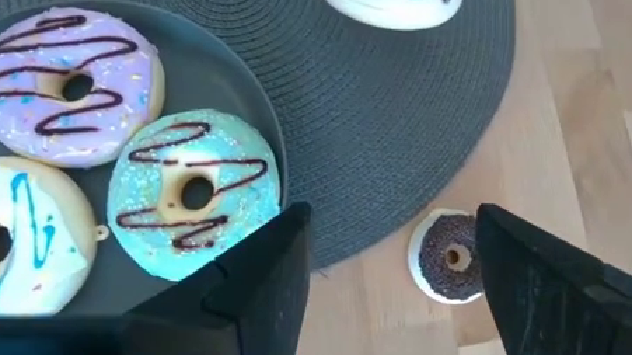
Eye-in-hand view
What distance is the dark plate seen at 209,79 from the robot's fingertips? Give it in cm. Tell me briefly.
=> Estimated at 18.1 cm.
